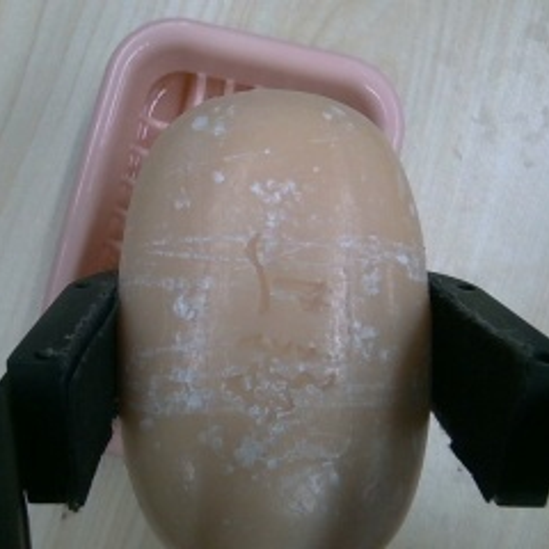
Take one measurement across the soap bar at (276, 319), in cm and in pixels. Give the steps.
Physical span ≈ 5.2 cm
Edge pixels: (120, 319), (428, 319)
Apparent span = 428 − 120 = 308 px
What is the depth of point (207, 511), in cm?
7.3
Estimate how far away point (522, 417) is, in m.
0.068
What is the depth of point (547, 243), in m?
0.164
